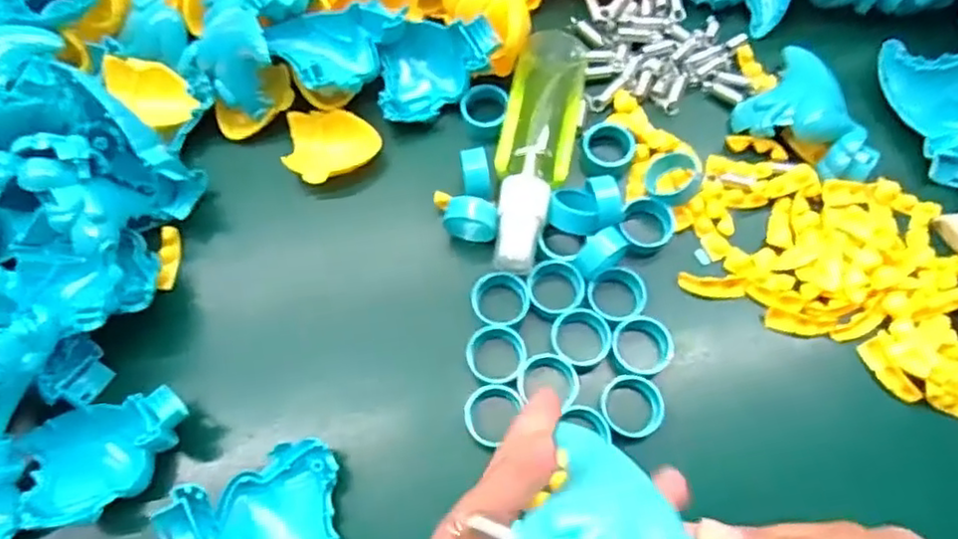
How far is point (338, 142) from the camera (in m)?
0.325
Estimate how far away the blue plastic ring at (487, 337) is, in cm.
29.2
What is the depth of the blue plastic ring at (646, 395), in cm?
28.2
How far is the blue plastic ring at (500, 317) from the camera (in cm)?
30.1
